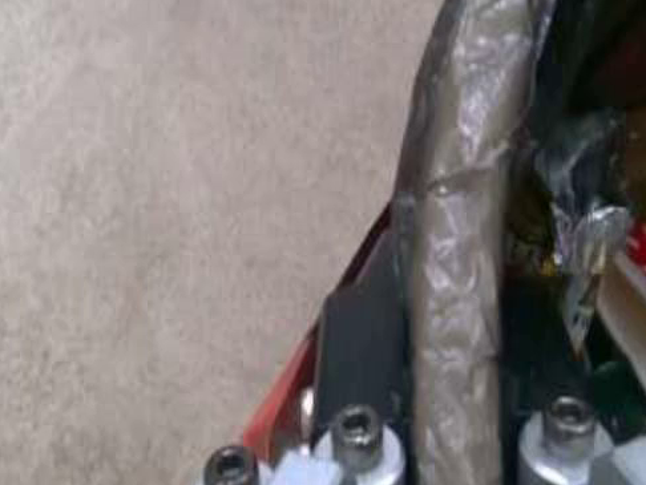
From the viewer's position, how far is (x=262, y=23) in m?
0.55

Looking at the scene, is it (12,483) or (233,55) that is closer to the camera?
(12,483)

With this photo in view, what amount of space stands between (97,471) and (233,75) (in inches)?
9.89

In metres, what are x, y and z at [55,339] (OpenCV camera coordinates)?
(-0.174, 0.048, 0.431)

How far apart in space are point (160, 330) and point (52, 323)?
2.99 inches

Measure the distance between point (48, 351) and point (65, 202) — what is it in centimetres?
9.5

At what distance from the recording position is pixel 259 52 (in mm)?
531

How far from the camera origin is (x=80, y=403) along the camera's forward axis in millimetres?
407

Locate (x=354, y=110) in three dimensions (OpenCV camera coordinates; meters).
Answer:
(0.024, -0.074, 0.486)

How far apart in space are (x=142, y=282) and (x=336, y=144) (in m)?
0.15

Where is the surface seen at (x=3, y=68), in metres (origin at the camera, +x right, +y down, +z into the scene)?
(-0.272, -0.111, 0.569)

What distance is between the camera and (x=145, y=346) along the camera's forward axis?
0.42 m

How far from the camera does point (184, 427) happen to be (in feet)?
1.28

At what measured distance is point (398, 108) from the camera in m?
0.48

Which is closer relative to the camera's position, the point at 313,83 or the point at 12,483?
the point at 12,483

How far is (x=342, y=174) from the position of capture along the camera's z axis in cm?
46.2

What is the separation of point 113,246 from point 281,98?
5.85 inches

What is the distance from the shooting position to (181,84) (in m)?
0.53

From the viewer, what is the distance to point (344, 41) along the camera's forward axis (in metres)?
0.52

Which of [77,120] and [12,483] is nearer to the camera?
[12,483]

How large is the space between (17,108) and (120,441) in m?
0.26
